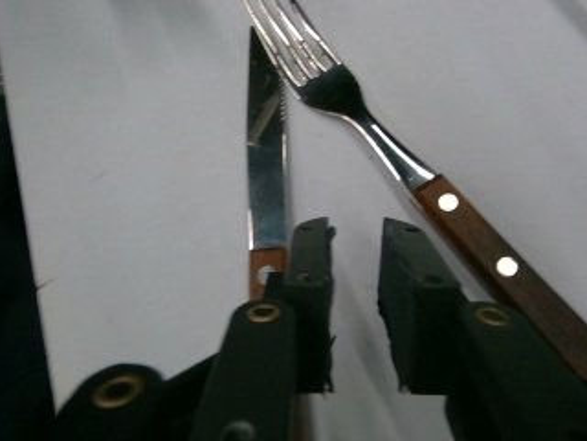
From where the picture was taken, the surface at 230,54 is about 17.6 cm away.
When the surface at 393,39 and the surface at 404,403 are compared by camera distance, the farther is the surface at 393,39.
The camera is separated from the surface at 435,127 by 14.8 cm.
